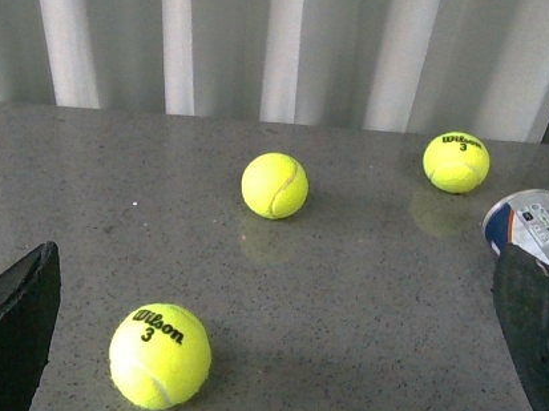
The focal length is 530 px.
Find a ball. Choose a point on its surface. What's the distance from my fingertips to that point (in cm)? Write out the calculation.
Where the fingertips would meet: pixel (270, 266), depth ≈ 10.2 cm
Ball: pixel (160, 355), depth ≈ 33.0 cm
Forward = object depth - fingertip depth = 33.0 - 10.2 = 22.8 cm
Right of the fingertips ≈ -4.9 cm
Down from the fingertips ≈ 10.4 cm
Total distance = sqrt(forward^2 + right^2 + down^2) = sqrt(22.8^2 + (-4.9)^2 + 10.4^2) = 25.5 cm
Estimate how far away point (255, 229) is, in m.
0.53
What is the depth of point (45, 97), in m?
0.76
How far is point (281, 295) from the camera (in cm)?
45.5
